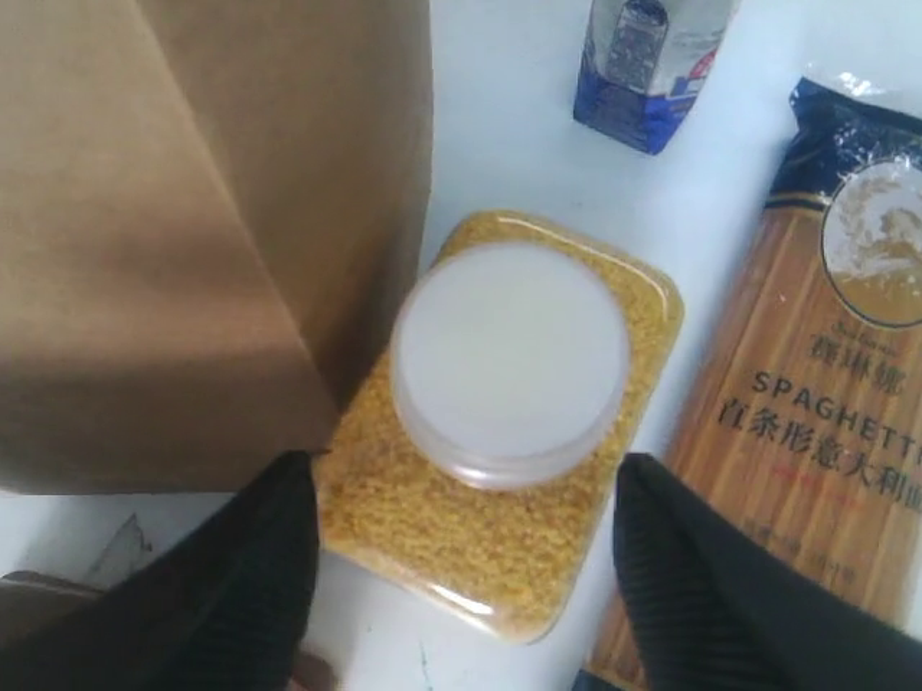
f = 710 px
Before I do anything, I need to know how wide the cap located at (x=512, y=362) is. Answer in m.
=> I'd estimate 0.039m.
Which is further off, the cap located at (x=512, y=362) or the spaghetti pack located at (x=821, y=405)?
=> The spaghetti pack is farther.
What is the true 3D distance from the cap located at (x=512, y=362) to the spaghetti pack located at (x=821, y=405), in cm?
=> Close to 16.5cm.
